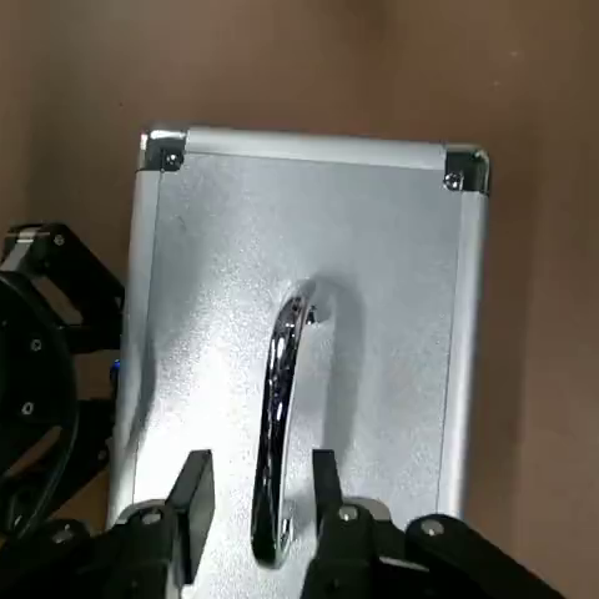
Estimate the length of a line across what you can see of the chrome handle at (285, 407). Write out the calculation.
Real size ≈ 11.1 cm
Edge pixels: (260, 563), (307, 281)
Apparent size = √((307 − 260)² + (563 − 281)²) = 286 px
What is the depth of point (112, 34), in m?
0.377
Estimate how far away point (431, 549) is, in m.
0.095
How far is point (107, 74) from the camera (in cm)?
37.7
